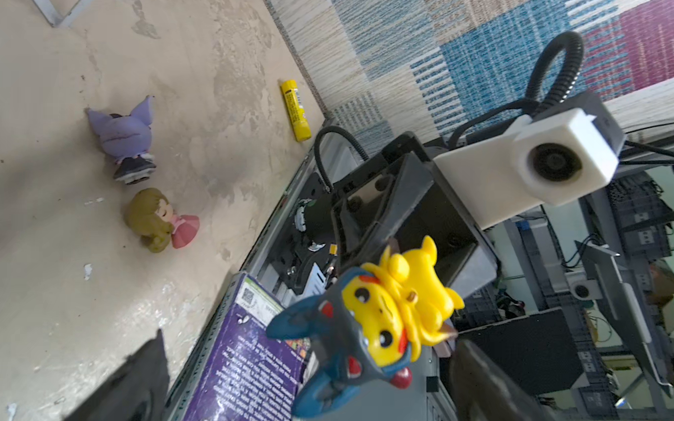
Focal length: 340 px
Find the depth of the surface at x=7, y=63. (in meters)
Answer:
0.212
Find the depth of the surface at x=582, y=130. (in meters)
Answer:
0.154
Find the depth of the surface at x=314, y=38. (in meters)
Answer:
0.646
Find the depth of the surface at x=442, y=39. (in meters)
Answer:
0.599
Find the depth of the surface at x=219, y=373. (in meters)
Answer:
0.295
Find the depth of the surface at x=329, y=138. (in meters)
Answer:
0.671
